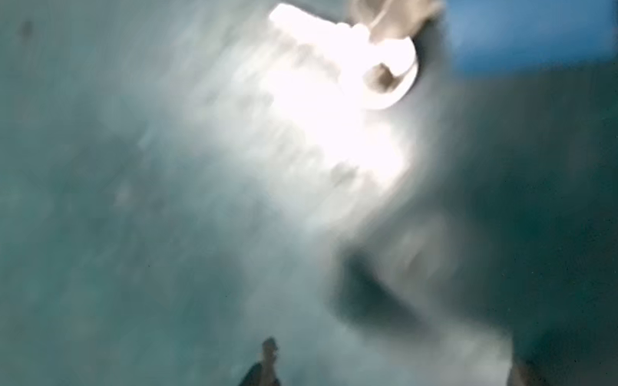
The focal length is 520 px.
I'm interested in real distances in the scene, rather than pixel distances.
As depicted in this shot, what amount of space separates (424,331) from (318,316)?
0.079 ft

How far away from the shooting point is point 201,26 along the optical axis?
10.7 centimetres

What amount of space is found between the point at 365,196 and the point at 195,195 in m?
0.041

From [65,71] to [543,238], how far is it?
111 millimetres

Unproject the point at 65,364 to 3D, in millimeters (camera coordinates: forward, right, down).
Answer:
(169, -66, 42)

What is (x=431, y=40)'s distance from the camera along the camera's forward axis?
0.086 m

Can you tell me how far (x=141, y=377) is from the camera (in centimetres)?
15.5

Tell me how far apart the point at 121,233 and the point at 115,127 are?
26 mm

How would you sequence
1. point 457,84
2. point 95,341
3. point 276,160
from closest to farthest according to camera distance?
point 457,84 < point 276,160 < point 95,341

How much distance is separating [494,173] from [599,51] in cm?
2.9

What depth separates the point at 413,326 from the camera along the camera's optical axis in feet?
0.360

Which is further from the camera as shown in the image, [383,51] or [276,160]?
[276,160]

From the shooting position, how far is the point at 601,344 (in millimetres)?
92

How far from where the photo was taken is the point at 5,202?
15.6cm

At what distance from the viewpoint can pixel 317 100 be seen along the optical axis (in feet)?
0.331

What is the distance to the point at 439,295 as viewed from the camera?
0.104 metres

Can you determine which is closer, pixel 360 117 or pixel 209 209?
pixel 360 117

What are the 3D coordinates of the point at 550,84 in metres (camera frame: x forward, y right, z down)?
(0.080, 0.040, -0.017)

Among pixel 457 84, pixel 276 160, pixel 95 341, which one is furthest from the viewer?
pixel 95 341

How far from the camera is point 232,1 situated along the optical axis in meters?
0.102

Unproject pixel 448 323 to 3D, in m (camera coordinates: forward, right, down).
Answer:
(0.105, 0.029, 0.024)

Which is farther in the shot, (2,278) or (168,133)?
(2,278)
